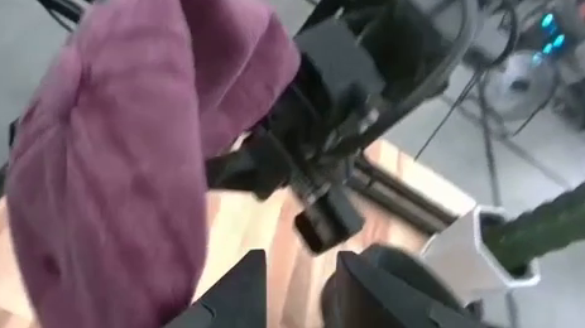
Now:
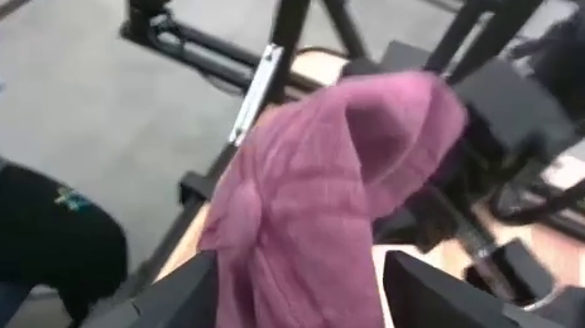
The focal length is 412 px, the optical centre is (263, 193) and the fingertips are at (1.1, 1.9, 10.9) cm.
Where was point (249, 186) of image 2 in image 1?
[71, 47]
